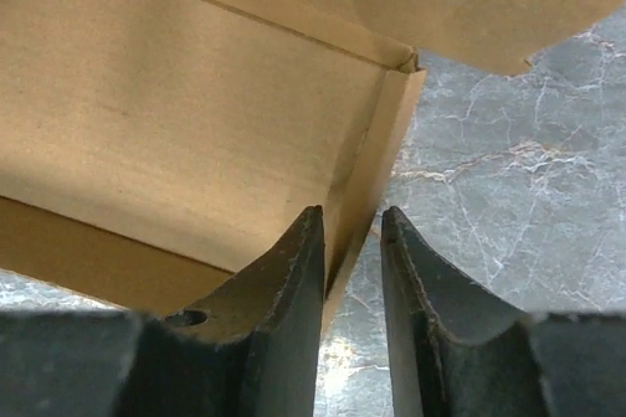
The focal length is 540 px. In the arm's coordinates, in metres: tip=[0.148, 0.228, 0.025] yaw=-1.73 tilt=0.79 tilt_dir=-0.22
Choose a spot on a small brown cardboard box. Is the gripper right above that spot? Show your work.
Small brown cardboard box: at (157, 93)
Where the gripper would land: (351, 217)
Error right in the picture: about -0.055 m
Error up in the picture: about 0.035 m
Picture right, in the arm's axes = (cos(yaw), sin(yaw)) = (cos(-1.73), sin(-1.73)) = (-0.159, -0.987)
Picture up, in the arm's axes = (-sin(yaw), cos(yaw)) = (0.987, -0.159)
Move = error right * picture right + error up * picture up = -0.055 * (-0.159, -0.987) + 0.035 * (0.987, -0.159) = (0.043, 0.049) m
Target = tip + move = (0.148, 0.228) + (0.043, 0.049) = (0.191, 0.277) m
Length of the move = sqrt(0.043^2 + 0.049^2) = 0.065 m
Lined up (within 0.02 m)? 0.065 >= 0.02, so no
